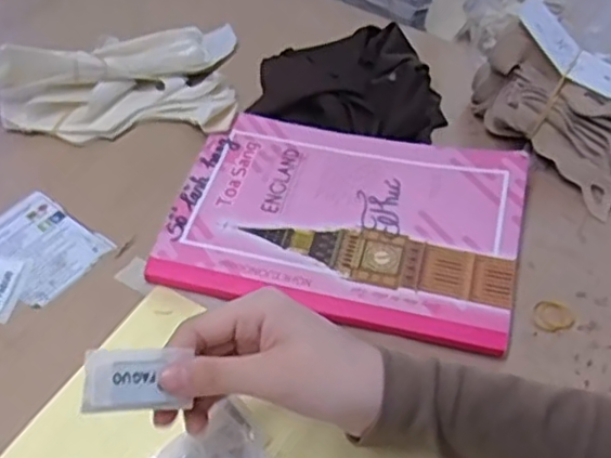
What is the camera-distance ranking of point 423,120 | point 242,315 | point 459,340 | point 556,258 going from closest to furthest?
point 242,315, point 459,340, point 556,258, point 423,120

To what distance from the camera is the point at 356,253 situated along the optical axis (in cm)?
49.3

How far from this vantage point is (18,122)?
0.585 meters

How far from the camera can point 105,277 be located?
50.1 cm

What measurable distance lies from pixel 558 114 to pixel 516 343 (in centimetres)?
18.8

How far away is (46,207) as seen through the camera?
0.538m

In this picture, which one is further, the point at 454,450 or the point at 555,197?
the point at 555,197

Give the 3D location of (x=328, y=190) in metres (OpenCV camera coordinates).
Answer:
(0.018, -0.028, 0.536)

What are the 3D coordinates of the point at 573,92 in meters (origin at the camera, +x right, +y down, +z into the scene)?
(0.202, -0.102, 0.540)

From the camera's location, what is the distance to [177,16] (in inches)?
28.27

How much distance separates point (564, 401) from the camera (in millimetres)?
367

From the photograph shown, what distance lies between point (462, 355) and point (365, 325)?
6.7cm

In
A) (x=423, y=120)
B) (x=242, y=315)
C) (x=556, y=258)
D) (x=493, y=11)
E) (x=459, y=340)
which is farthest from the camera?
(x=493, y=11)

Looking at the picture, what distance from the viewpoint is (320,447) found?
0.420 m

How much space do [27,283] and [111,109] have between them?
172 mm

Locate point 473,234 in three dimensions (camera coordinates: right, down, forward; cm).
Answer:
(12.0, 0.4, 50.6)

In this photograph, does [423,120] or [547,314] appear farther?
[423,120]

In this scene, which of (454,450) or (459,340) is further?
(459,340)

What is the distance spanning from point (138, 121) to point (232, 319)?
0.294 meters

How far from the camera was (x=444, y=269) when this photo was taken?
48.9 centimetres

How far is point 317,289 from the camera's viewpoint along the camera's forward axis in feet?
1.570

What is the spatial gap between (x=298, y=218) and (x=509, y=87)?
0.200 metres

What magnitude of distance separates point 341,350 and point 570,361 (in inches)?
7.70
